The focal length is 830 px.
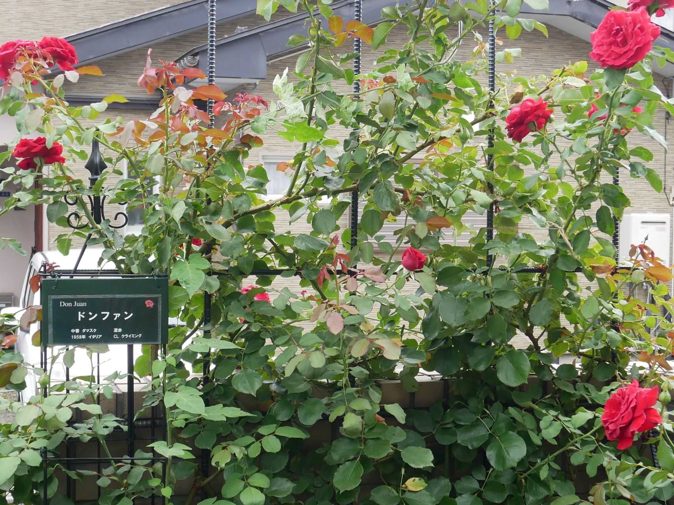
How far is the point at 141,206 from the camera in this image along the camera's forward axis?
2.26m

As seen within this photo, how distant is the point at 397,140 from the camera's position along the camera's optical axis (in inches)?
77.0

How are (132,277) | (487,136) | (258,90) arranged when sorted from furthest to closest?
(258,90)
(487,136)
(132,277)

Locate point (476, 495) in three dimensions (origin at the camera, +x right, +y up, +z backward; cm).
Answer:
(36, -64, -218)

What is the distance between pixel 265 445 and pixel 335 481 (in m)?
0.19

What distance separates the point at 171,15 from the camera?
9.08 m

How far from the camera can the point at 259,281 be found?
7.33 feet

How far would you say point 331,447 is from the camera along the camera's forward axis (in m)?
2.03

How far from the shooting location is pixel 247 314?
2.10m

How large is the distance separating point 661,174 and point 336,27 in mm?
8431

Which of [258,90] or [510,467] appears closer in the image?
[510,467]

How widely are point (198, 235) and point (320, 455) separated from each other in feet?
2.20

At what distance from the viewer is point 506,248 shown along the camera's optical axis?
2.08 m

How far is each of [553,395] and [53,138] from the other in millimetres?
1501

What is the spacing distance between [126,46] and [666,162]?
6.18 meters

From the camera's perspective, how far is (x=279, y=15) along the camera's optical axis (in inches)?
393

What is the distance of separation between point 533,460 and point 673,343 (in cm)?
51

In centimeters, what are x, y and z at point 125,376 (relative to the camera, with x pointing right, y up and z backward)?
(-58, -34, -225)

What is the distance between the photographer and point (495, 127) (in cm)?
219

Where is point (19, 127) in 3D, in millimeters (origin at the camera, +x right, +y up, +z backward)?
(-778, 306, -2040)

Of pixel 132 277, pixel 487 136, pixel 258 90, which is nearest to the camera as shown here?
pixel 132 277

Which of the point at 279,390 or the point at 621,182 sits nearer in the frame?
the point at 279,390
